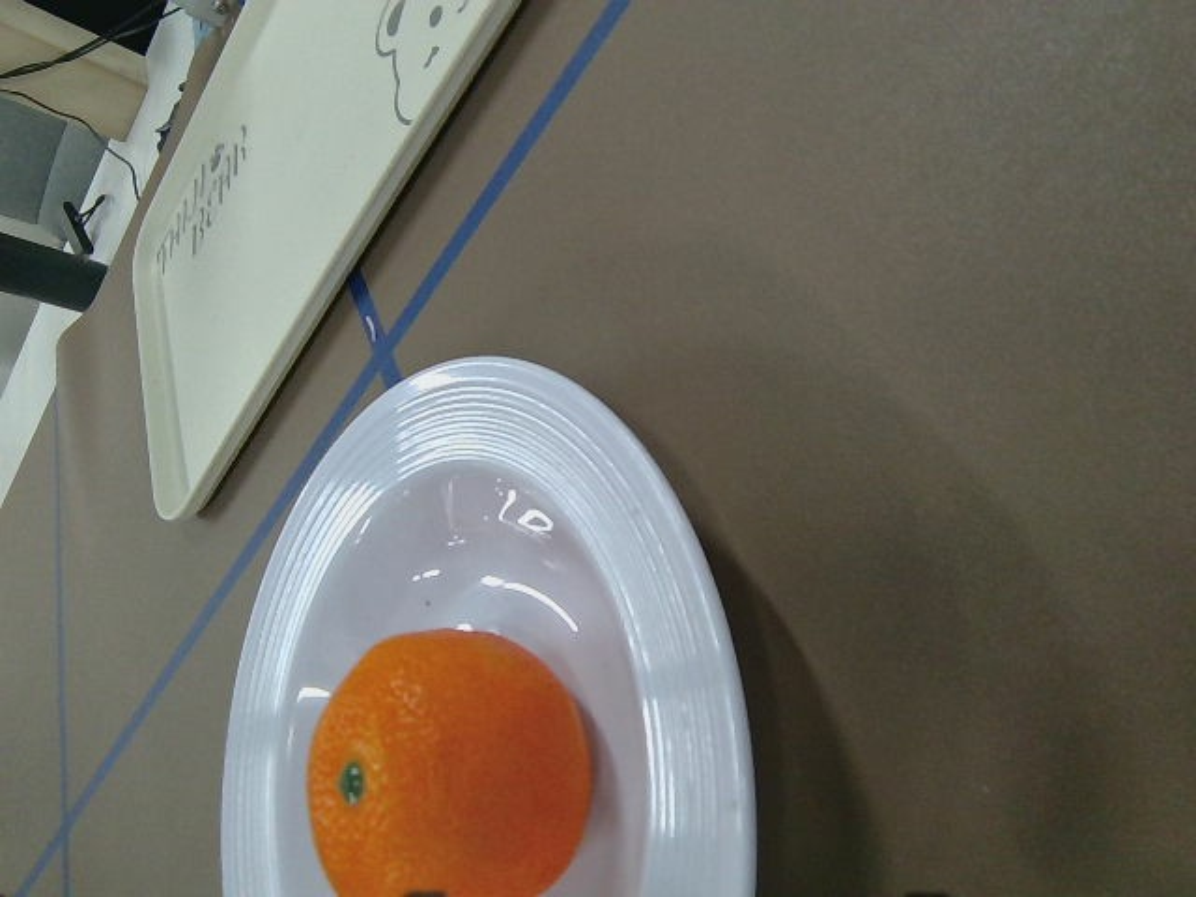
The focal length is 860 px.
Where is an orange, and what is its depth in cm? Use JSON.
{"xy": [451, 752], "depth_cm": 18.8}
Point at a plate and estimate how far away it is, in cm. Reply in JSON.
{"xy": [488, 499], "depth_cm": 24.0}
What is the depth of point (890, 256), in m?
0.19
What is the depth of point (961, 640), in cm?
16.6
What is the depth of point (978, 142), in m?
0.18
